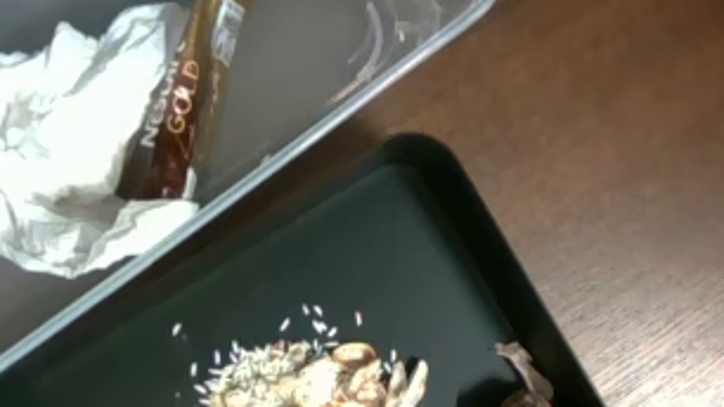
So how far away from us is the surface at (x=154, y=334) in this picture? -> 37.1 cm
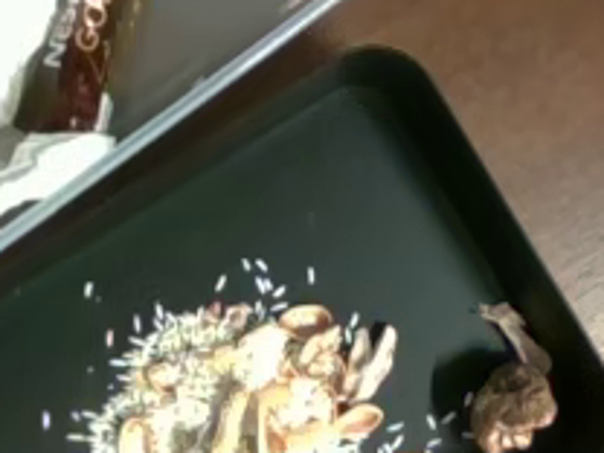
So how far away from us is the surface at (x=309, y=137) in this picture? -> 38.6 cm
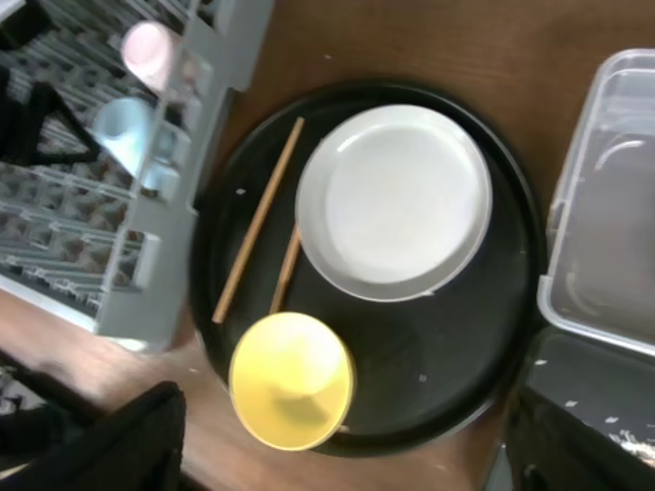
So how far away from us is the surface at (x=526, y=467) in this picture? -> 8.3 cm
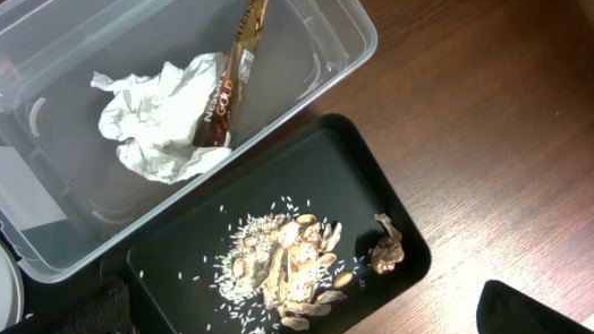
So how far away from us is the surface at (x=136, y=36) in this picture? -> 37.1 cm
